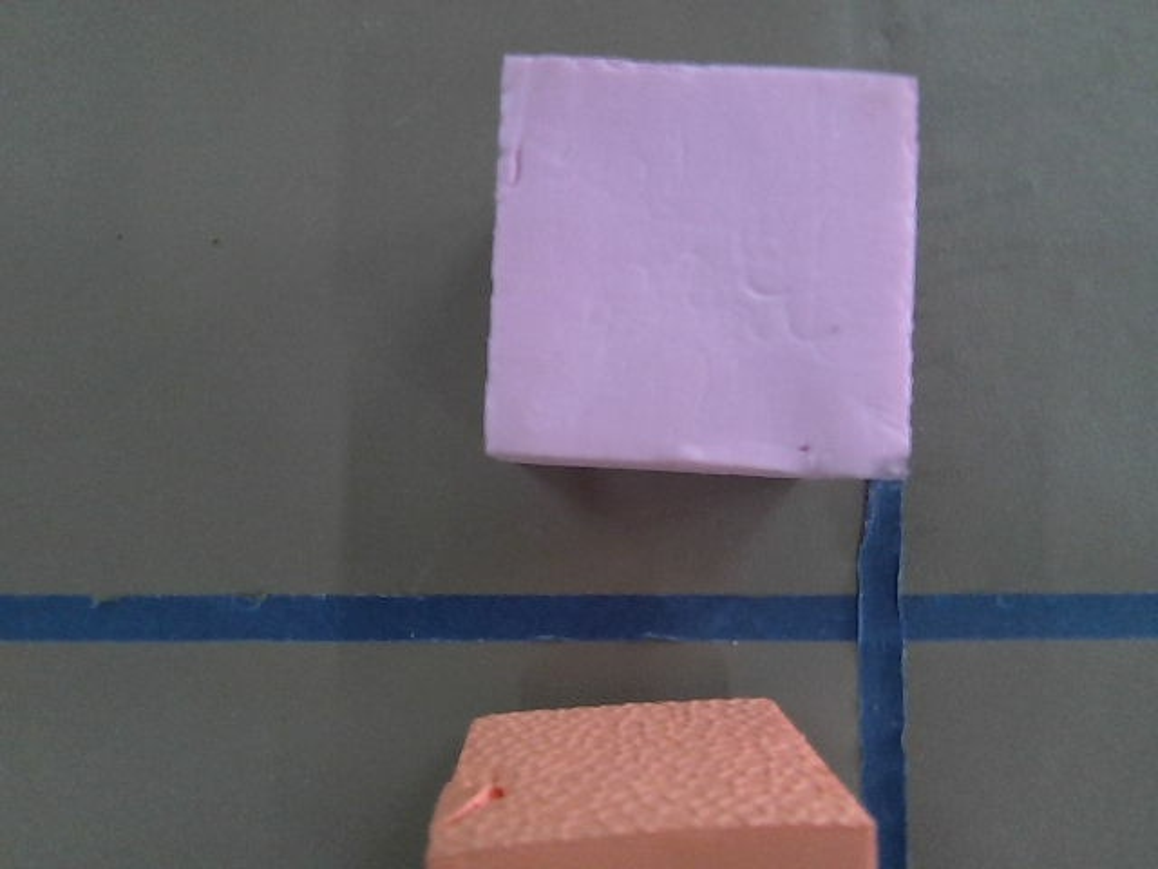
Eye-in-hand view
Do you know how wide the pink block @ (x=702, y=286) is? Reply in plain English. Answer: I'd estimate 6.2cm.
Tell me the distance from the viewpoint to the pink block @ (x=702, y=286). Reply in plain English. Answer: About 12.3cm.
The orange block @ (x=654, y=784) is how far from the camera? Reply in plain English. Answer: Around 12.4cm.
